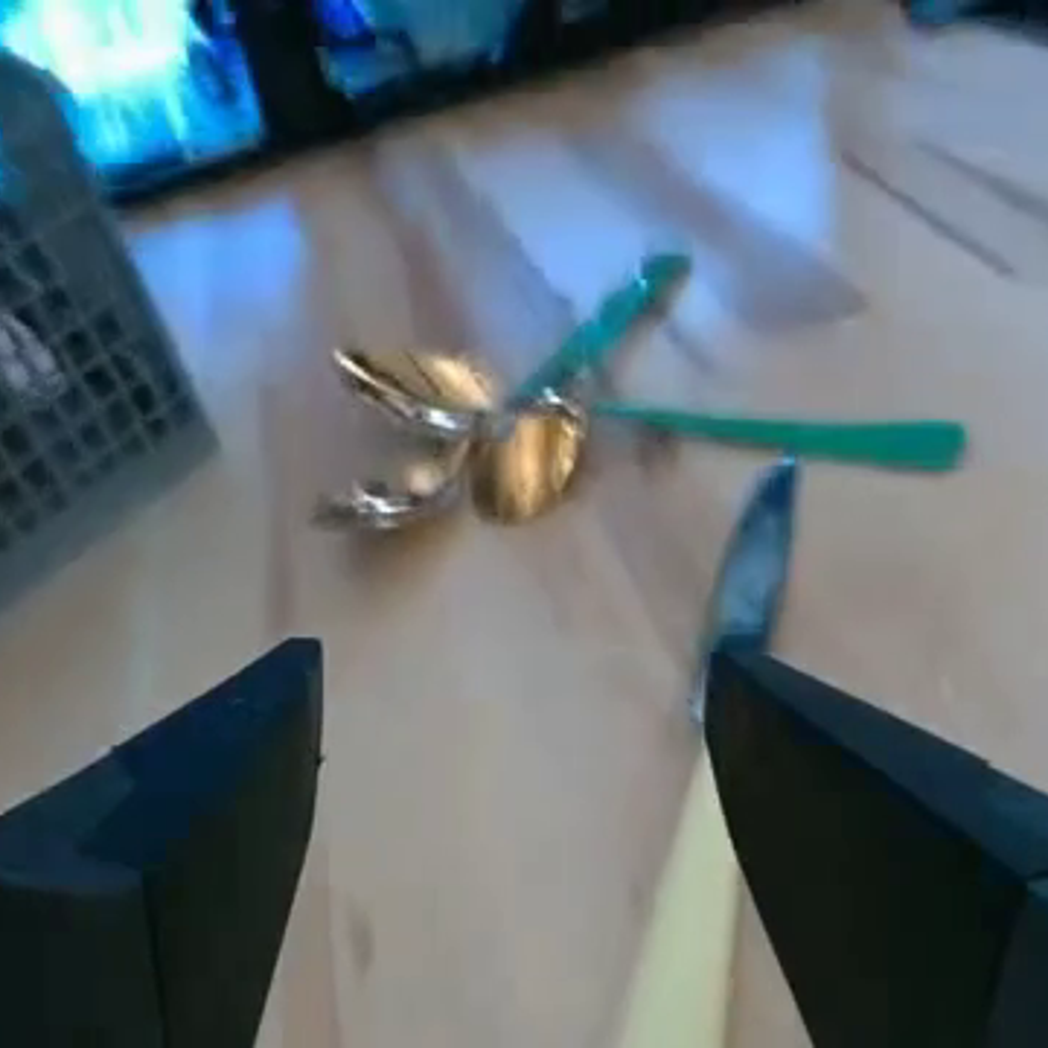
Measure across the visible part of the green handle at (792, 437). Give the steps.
True size ≈ 8.6 cm
Opposite edges: (663, 430), (963, 448)
Size in pixels = √((963 − 663)² + (448 − 430)²) = 301 px
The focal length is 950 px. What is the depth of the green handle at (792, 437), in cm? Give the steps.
Depth = focal length × true size / size in pixels = 950 × 8.6 / 301 = 27.1 cm
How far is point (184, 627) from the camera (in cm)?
29.1
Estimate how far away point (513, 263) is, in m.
0.42
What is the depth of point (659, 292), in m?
0.37
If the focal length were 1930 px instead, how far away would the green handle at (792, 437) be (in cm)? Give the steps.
Depth = focal length × true size / size in pixels = 1930 × 8.6 / 301 = 55.1 cm
